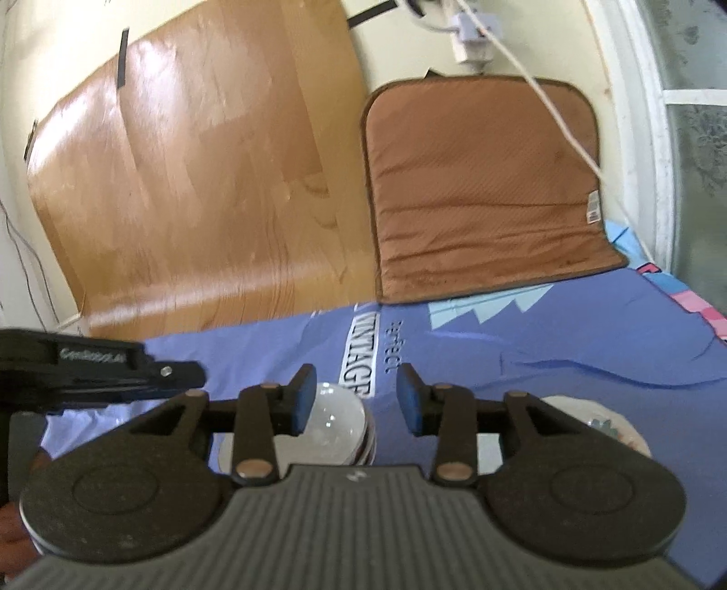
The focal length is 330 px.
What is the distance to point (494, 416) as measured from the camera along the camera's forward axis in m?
0.085

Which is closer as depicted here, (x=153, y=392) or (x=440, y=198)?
(x=153, y=392)

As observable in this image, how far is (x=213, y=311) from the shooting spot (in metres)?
0.548

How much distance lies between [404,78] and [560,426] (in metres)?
0.479

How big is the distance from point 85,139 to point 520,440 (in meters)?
0.758

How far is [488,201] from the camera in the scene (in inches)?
17.55

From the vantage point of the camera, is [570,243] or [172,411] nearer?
[172,411]

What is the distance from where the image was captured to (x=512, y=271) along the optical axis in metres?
0.423

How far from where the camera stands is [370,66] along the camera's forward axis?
406 millimetres

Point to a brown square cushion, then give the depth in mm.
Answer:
(486, 186), 437 mm

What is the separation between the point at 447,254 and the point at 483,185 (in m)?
0.114

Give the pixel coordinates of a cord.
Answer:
[527, 76]

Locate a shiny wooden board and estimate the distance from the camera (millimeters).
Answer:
[196,181], 490 millimeters

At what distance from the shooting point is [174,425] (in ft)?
0.231

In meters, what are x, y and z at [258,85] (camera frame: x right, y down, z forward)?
(-0.140, -0.303, 0.419)

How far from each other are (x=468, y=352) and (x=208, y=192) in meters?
0.450

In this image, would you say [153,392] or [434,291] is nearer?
[153,392]

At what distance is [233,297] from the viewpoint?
21.66 inches

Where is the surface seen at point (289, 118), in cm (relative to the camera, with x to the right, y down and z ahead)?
(-9.3, -24.9, 44.0)

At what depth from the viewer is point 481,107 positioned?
39.6 cm

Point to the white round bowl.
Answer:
[338, 422]
